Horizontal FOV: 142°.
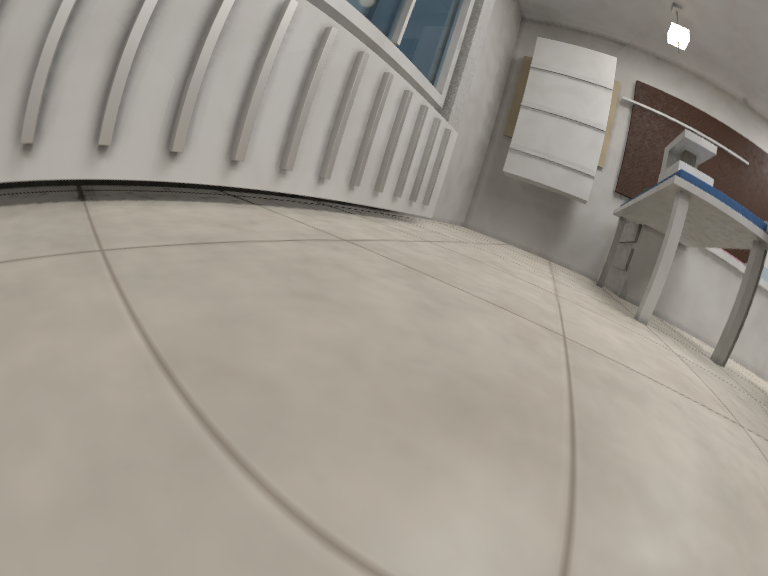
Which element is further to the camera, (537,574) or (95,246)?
(95,246)

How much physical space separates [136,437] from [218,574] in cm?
7.9

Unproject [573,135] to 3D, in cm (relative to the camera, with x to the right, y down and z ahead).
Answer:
(183.3, -147.5, 234.2)

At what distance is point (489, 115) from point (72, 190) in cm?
350.8

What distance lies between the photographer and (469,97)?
229.6 cm

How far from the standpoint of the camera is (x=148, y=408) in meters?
0.124

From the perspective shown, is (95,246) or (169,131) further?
(169,131)

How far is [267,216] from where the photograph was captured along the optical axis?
0.710 meters

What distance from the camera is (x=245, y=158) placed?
2.279 ft

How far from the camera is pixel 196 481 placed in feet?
0.331

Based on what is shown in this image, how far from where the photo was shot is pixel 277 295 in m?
0.313

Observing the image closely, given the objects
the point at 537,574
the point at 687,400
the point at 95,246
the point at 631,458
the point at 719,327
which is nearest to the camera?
the point at 537,574

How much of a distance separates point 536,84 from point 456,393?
341.8 centimetres

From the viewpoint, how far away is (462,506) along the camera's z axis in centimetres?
13.1

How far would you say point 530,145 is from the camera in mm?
2581

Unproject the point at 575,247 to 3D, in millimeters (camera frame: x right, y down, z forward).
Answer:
(2071, -438, 2880)

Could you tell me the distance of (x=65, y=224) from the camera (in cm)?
28.2

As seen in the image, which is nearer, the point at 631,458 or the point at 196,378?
the point at 196,378

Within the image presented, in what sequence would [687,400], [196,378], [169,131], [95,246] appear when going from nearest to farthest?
1. [196,378]
2. [95,246]
3. [687,400]
4. [169,131]

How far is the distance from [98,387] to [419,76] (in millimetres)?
1809

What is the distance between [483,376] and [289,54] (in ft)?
2.837

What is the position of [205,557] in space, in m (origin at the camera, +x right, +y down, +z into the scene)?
(-0.067, 0.101, 0.070)

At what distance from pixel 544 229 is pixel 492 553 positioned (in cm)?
347.7
